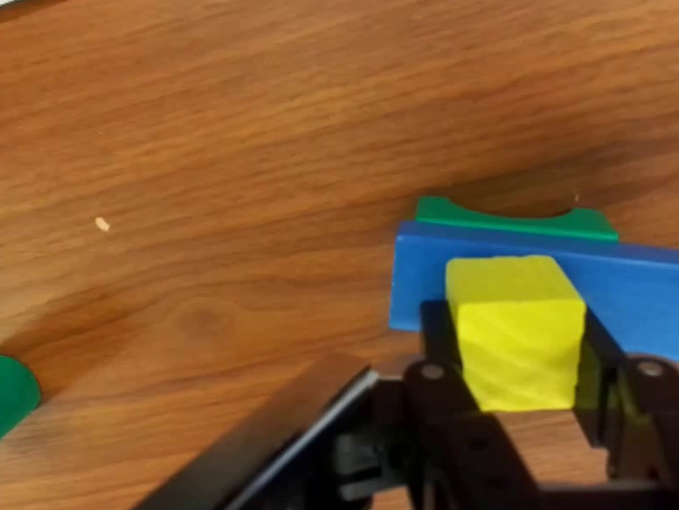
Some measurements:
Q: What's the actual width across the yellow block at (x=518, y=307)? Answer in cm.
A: 2.9
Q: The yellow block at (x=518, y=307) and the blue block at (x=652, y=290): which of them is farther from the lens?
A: blue block
